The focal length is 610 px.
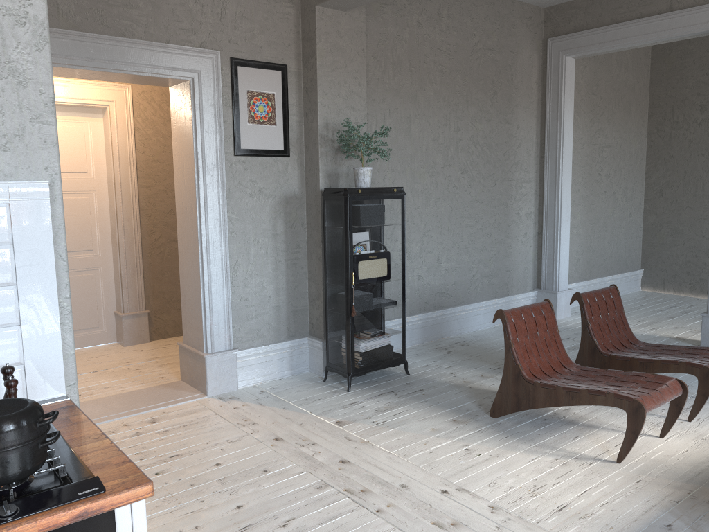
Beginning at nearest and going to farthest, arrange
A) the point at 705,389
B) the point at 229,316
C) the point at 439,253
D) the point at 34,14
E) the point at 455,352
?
the point at 34,14
the point at 705,389
the point at 229,316
the point at 455,352
the point at 439,253

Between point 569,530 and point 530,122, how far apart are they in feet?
15.6

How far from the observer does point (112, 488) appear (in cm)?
133

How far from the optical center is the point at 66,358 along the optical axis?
193 cm

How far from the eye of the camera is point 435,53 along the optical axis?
552 cm

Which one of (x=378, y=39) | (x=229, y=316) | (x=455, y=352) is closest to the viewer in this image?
(x=229, y=316)

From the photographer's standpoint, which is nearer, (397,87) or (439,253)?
(397,87)

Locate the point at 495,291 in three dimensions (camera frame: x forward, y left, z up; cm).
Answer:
(640, -119, -27)

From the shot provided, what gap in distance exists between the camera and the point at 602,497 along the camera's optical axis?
293 centimetres

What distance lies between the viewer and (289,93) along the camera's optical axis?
15.1 ft

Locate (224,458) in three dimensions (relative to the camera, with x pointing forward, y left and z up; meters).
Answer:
(3.39, 0.86, -1.06)

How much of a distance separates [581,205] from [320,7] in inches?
163

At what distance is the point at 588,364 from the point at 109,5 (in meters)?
3.91

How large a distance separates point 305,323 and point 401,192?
1.30m

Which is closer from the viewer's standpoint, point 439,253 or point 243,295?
point 243,295

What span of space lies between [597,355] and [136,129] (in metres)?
4.42

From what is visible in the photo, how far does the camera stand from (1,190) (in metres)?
1.74

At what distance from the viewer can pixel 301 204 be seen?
476 cm

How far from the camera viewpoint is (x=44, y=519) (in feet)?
4.00

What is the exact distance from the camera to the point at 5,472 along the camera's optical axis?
4.12 feet

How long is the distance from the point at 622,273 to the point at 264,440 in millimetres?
5903

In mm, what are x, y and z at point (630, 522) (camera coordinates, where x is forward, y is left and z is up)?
(2713, -1103, -1135)

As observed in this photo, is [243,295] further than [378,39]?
No
